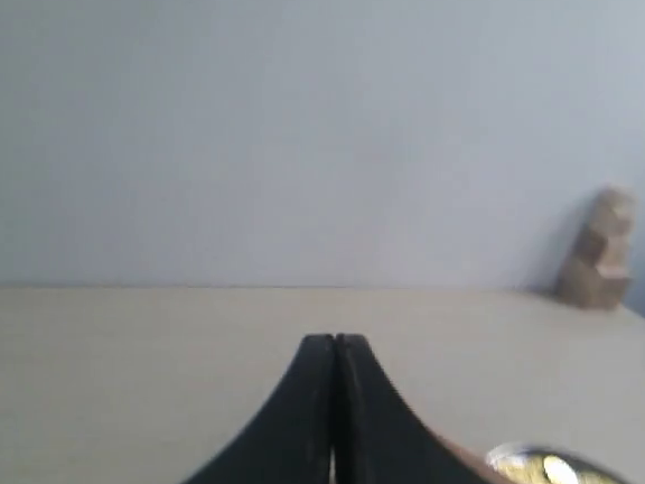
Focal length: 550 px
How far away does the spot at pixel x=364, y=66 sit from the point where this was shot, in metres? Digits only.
0.676
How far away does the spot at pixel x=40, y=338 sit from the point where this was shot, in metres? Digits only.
0.585
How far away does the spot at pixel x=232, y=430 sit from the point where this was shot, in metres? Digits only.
0.525
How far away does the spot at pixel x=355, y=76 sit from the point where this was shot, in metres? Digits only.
0.678
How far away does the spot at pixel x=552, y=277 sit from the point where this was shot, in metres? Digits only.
1.018
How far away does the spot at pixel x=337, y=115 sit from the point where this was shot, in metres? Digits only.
0.697
